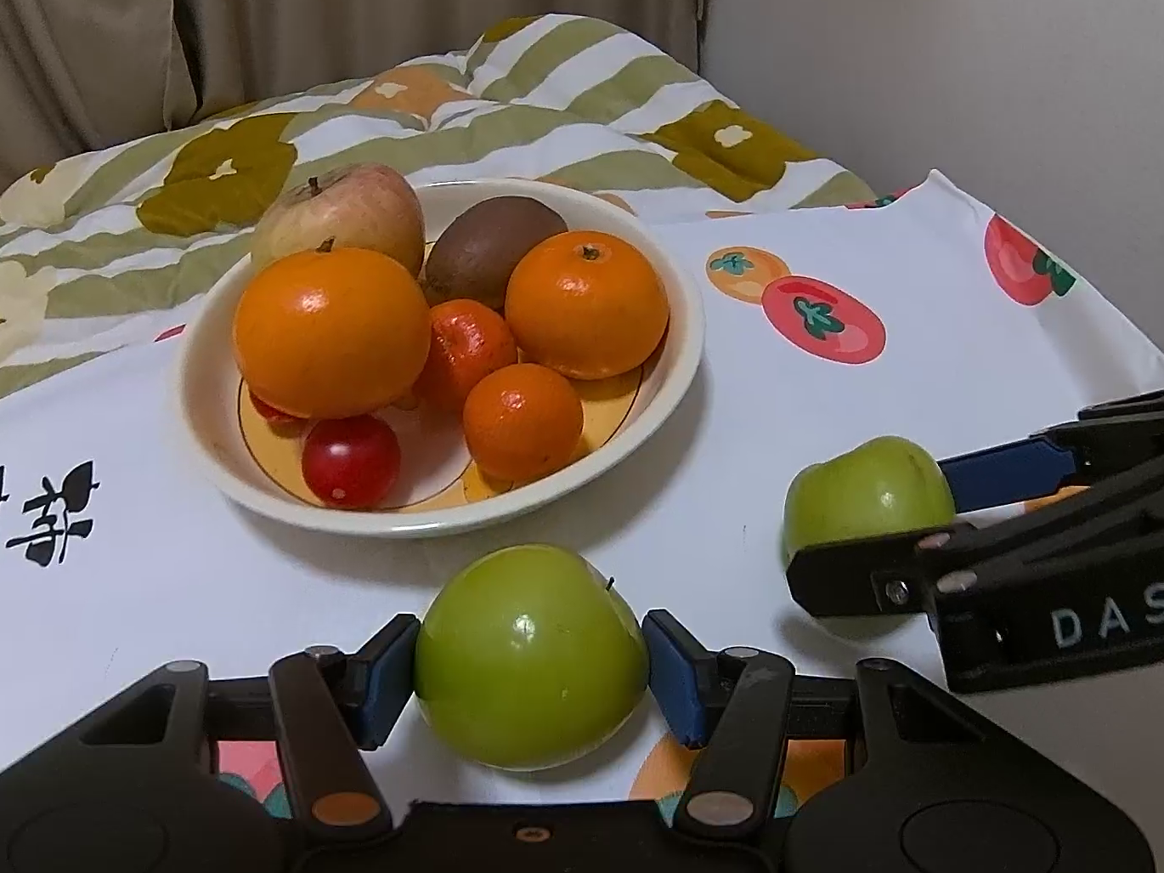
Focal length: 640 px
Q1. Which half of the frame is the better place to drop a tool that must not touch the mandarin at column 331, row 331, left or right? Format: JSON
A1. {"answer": "right"}

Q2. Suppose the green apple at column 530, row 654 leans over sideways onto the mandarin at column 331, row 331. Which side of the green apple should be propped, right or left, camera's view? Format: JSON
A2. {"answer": "left"}

